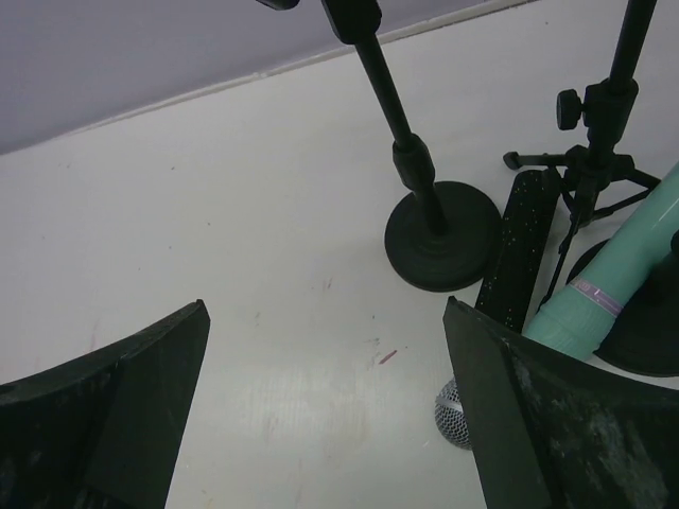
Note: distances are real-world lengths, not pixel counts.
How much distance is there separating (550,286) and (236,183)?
374mm

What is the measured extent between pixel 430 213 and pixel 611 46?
0.268 meters

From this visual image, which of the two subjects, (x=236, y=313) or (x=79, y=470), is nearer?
(x=79, y=470)

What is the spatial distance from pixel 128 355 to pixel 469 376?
9.2cm

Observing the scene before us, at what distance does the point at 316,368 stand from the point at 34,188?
0.624 meters

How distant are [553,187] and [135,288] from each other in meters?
0.478

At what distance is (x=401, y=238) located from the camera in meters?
0.397

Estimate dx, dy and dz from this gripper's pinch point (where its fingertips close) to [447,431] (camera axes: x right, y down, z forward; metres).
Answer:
(0.081, 0.106, 0.149)

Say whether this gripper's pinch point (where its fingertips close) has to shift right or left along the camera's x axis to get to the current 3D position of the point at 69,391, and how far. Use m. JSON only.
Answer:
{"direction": "left", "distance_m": 0.044}

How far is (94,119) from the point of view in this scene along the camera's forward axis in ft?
2.306

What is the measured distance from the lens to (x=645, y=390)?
0.231 ft

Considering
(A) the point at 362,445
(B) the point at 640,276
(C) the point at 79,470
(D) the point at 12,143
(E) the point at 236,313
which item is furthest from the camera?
(D) the point at 12,143

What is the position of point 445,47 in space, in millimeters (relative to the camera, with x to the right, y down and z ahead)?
(120, -246, 484)

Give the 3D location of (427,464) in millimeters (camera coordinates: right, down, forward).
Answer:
(67, 165, 328)

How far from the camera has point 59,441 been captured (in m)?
0.071

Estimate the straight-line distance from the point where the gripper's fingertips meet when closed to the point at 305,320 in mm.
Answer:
272

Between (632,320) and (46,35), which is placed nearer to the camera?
(632,320)

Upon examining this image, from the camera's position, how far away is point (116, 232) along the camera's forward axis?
57.4cm

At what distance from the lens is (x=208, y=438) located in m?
0.406

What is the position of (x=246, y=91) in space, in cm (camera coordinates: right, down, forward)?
(-13.5, -23.3, 58.6)

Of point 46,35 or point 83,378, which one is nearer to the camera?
point 83,378

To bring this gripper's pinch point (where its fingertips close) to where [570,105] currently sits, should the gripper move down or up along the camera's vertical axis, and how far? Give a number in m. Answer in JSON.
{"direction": "up", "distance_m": 0.102}

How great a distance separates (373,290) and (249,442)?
185 mm

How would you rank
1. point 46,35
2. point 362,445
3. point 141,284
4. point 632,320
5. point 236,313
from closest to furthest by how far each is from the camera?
point 632,320
point 362,445
point 236,313
point 141,284
point 46,35

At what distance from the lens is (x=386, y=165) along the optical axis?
45.1 cm

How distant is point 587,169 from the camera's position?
0.273m

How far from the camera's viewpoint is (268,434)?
38.5 centimetres
